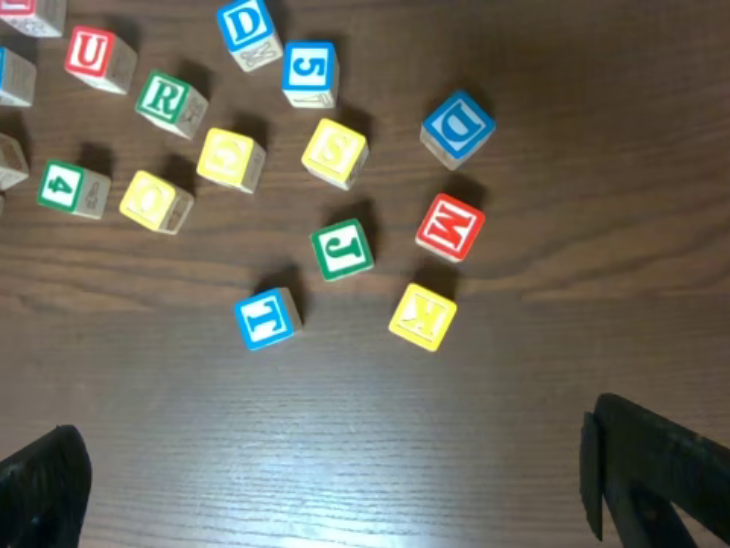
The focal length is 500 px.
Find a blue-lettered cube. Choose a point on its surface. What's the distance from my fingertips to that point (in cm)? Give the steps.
Where the fingertips would meet: pixel (321, 453), depth ≈ 9.5 cm
Blue-lettered cube: pixel (268, 317), depth ≈ 29.6 cm
Ahead = object depth - fingertip depth = 29.6 - 9.5 = 20.1 cm
Right of the fingertips ≈ -3.2 cm
Down from the fingertips ≈ -0.8 cm
Total distance = sqrt(ahead^2 + right^2 + down^2) = sqrt(20.1^2 + (-3.2)^2 + (-0.8)^2) = 20.4 cm
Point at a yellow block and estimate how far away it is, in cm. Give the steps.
Position in the image: (426, 311)
Opposite edges: (399, 305), (448, 329)
Span in pixels = sqrt((448 - 399)^2 + (329 - 305)^2) = 55 px
Real span ≈ 3.1 cm
Distance = focal length * real span / span in pixels = 500 * 3.1 / 55 = 28.2 cm
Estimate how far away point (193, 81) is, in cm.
33.8
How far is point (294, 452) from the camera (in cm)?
32.2
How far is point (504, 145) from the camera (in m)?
0.307
